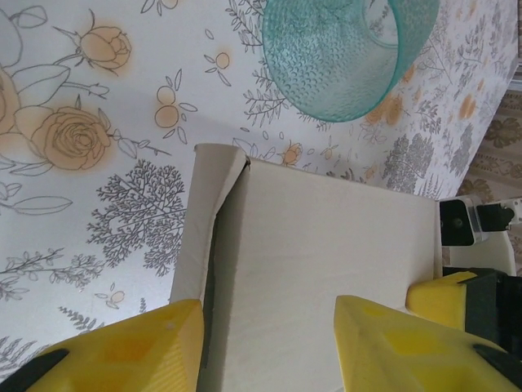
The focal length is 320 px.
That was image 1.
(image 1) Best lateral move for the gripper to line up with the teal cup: right.
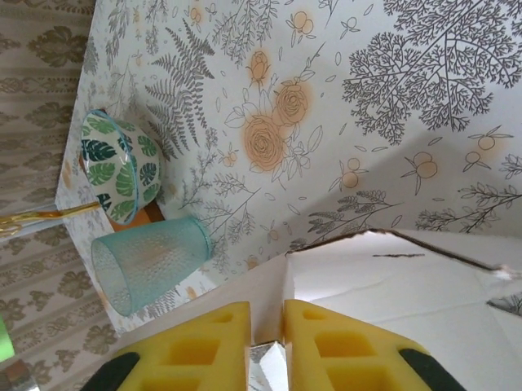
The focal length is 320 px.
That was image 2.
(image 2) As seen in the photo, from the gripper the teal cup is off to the left.
